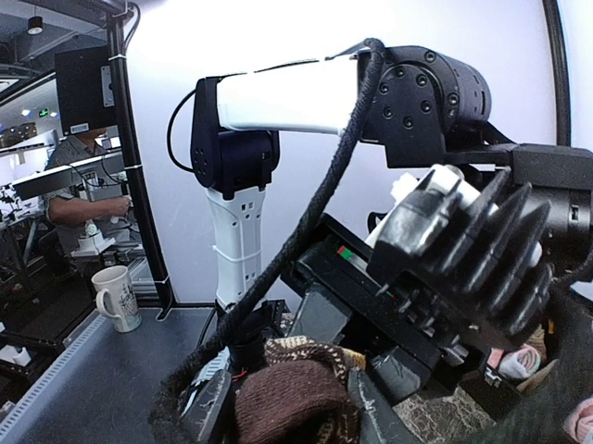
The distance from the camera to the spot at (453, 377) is 10.8 centimeters.
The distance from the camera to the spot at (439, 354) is 10.7 centimeters.
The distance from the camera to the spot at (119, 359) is 55.4 centimeters.
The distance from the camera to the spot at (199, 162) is 34.2 centimeters.
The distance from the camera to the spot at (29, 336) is 57.9 centimeters.
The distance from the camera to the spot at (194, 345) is 59.8 centimeters.
